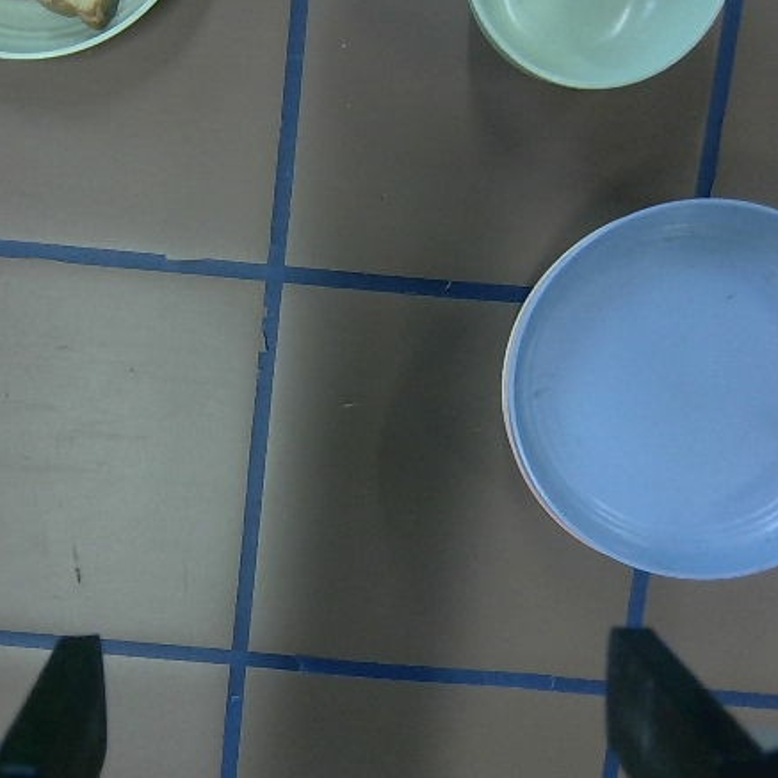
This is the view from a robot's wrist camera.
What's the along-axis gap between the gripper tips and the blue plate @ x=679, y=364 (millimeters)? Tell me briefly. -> Along the gripper's pointing direction, the blue plate @ x=679, y=364 lies ahead of the fingertips by 331mm.
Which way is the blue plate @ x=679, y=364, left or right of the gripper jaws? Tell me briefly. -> In the photo, the blue plate @ x=679, y=364 is found to the right of the gripper.
